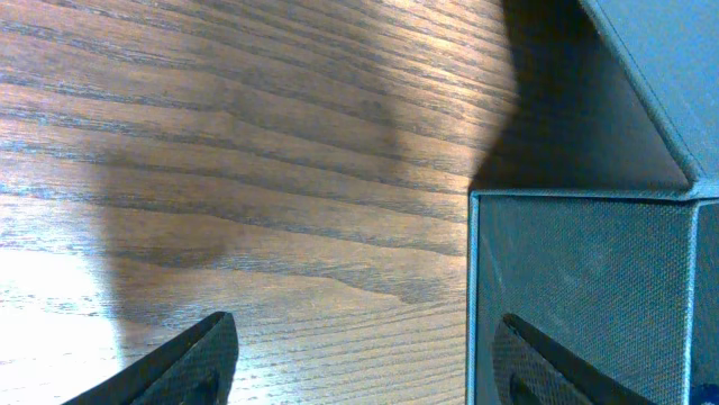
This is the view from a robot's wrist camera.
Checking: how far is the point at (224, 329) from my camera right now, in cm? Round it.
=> 9 cm or so.
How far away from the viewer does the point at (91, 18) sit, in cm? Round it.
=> Its depth is about 10 cm.
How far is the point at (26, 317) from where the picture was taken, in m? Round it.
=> 0.10 m.
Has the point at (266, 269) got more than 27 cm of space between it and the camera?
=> Nope
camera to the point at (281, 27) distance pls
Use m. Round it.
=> About 0.12 m from the camera.
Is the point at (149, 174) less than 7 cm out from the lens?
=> Nope
